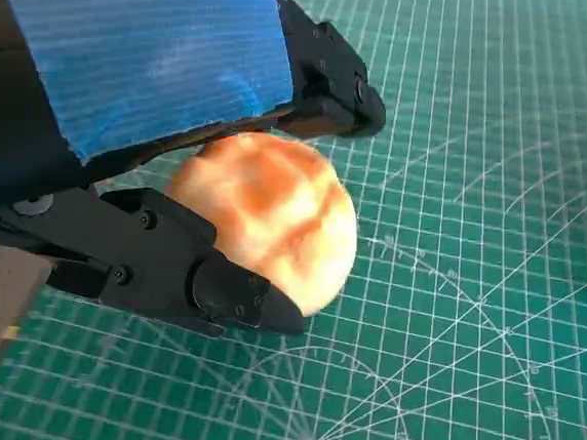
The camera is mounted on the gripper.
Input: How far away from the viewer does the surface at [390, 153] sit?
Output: 20.9 centimeters
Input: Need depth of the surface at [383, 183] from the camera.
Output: 19.9 centimeters
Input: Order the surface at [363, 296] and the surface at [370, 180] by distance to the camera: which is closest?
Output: The surface at [363, 296]
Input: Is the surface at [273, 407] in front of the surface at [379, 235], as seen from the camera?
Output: Yes
